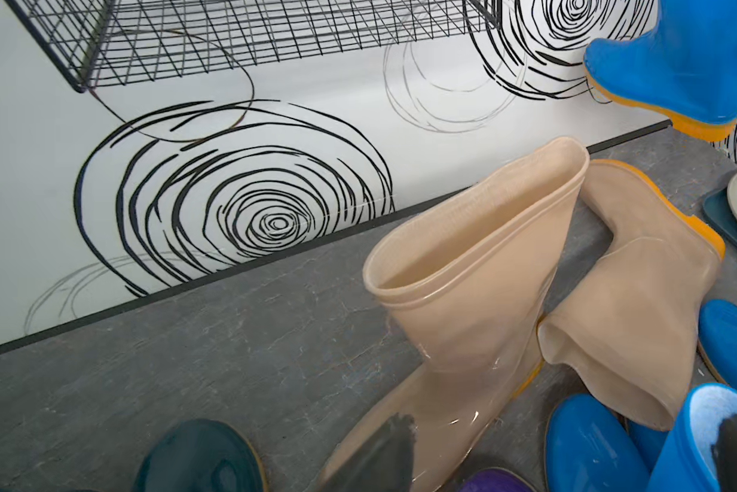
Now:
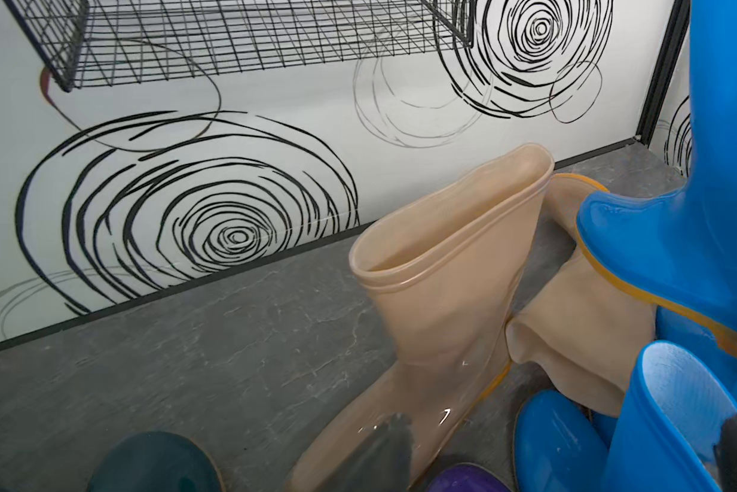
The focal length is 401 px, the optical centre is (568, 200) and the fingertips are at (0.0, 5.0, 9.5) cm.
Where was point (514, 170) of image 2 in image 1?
[544, 168]
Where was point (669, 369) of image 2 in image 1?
[719, 412]
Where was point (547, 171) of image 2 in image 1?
[582, 168]
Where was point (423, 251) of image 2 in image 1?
[443, 264]
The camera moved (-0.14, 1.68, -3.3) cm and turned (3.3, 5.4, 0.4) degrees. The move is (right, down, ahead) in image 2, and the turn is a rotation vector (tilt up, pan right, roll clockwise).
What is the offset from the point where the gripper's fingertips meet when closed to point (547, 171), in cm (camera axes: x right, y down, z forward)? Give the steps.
Match in image 1: (582, 168)
Lens distortion: small
Corrected for the turn = (582, 168) rotated by (-3.3, -5.4, -0.4) degrees = (544, 191)
Disparity in y = 191 - 171 = 20 px
Pixels from centre = 191 - 200 = -9 px
Depth = (focal length * move down - pixels from centre * move ahead) / disparity = (401 * 1.68 - (-9) * (-3.3)) / 20 = (673.68 - 29.7) / 20 = 643.98 / 20 = 32.2 cm
Right of the camera: about -1.6 cm
Down from the camera: about -2.2 cm
From the fingertips = (right, down, depth) - fingertips = (-1.6, -2.2, 32.2) - (0.0, 5.0, 9.5) = (-1.6, -7.2, 22.7) cm
Would the fingertips close on that exact spot? no
